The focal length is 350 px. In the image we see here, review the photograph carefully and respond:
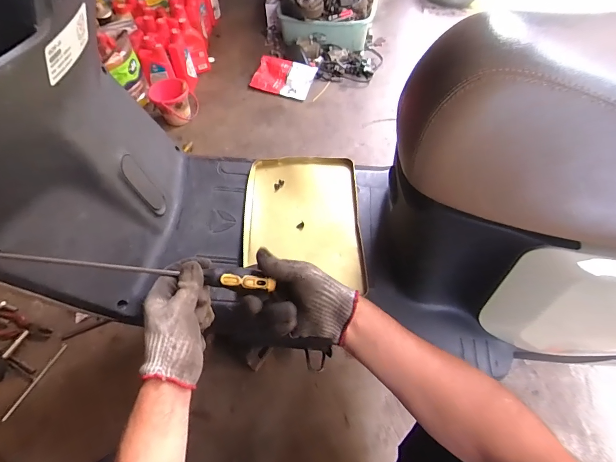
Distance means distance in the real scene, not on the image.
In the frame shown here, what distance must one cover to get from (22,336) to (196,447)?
57.3 cm

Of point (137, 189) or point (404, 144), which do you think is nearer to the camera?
point (404, 144)

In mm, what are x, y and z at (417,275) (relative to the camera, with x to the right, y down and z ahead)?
(171, 70, 548)

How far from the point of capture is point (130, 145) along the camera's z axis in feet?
1.815

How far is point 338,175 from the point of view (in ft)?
2.331

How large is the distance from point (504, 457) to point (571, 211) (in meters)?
0.247

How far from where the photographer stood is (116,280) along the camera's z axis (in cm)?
55.1

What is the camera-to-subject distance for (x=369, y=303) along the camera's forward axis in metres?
0.411

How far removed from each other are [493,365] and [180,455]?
0.459 m

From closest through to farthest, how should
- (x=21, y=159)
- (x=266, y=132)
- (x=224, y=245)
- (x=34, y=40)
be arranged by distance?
(x=34, y=40)
(x=21, y=159)
(x=224, y=245)
(x=266, y=132)

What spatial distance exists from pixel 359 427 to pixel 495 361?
428 millimetres

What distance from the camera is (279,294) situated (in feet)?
1.436

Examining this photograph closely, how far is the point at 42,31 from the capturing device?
0.318 meters

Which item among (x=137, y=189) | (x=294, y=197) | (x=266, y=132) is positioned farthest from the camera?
(x=266, y=132)

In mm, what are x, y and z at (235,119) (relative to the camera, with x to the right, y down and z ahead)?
(-306, -476, 1473)

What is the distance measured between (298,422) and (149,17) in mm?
1715

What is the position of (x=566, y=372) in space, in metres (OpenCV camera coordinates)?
(0.734, 0.401, 1.003)

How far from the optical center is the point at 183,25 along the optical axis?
1.500 m

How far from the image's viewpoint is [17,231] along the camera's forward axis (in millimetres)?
427

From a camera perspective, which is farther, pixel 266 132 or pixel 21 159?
pixel 266 132

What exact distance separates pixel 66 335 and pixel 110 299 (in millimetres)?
593

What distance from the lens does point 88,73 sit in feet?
1.487

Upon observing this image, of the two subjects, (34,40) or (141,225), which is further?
(141,225)
